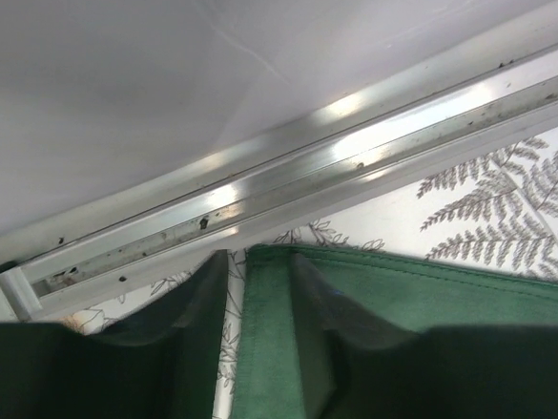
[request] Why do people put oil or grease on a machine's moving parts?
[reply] It reduces friction, so the parts move smoothly and wear out more slowly.
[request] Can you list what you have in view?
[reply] Metal rail, grey panel, green cloth, fern-patterned surface, dark gripper fingers
[request] Pixel [34, 267] — depth? Give it in mm.
[reply] roughly 183 millimeters
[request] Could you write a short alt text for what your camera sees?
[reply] Dark gripper fingers reach over the edge of a piece of fabric beside a shiny metal rail.
[request] What's the camera depth reading for pixel [540, 233]? Give it in mm.
[reply] roughly 142 millimeters
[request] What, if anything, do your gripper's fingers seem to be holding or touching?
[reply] Apparently the corner of a green cloth
[request] please estimate depth for pixel [251, 389]
Give it in mm.
[reply] roughly 167 millimeters
[request] camera to the aluminium rail at [298, 175] distance pls
Give it in mm.
[reply] roughly 164 millimeters
